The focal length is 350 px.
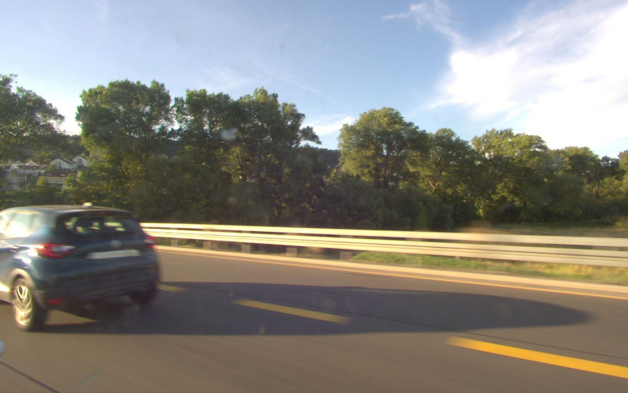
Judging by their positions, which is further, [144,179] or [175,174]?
[144,179]

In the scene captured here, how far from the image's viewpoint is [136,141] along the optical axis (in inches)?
2476

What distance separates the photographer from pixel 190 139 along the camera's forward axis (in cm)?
6437

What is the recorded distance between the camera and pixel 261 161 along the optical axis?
65.5 metres

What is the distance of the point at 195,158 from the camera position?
66.5 metres

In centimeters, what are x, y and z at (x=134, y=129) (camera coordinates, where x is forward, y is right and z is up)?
(5933, -3047, 1086)

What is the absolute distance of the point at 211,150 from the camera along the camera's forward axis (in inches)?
2711

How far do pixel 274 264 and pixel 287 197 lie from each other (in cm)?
5980

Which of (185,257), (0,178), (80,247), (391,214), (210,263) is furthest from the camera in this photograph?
(391,214)

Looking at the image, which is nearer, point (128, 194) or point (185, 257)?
point (185, 257)

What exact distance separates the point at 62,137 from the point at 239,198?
30804 mm

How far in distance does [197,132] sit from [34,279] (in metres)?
63.9

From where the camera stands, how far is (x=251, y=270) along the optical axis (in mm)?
8839

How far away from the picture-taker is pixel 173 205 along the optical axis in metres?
55.9

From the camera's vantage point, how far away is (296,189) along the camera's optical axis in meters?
68.7

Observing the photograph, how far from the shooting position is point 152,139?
65040 mm

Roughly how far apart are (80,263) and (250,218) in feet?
177

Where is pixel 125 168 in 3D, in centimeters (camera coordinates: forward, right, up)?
(6518, -3511, 502)

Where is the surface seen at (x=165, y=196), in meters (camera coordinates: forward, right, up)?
(59.74, -25.43, 0.01)

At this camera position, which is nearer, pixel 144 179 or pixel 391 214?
pixel 144 179

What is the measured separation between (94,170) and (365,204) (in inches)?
1971

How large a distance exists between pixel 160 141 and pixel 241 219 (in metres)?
22.4

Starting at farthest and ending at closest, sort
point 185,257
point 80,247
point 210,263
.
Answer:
point 185,257
point 210,263
point 80,247
